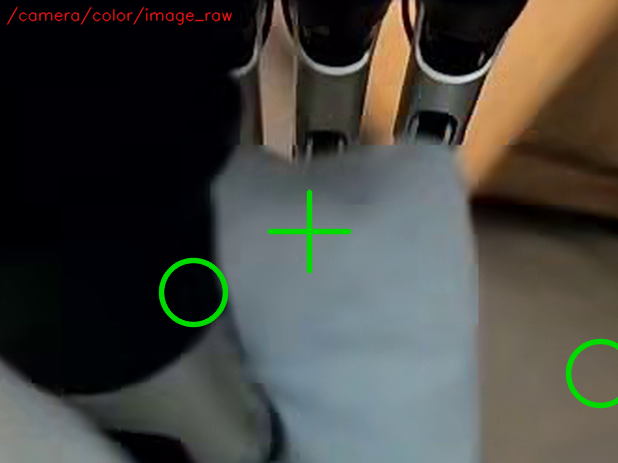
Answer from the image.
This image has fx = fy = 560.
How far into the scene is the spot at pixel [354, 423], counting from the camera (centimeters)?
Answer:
9 cm
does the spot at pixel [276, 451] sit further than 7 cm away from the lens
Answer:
Yes
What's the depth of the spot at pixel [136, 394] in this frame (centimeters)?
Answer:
8 cm
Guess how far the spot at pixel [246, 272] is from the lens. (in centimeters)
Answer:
9 cm
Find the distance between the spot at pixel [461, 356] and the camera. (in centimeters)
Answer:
10 cm
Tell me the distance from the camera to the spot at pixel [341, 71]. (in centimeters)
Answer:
13 cm
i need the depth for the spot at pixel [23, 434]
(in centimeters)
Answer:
8 cm
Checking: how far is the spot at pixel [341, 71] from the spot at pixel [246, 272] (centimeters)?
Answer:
6 cm
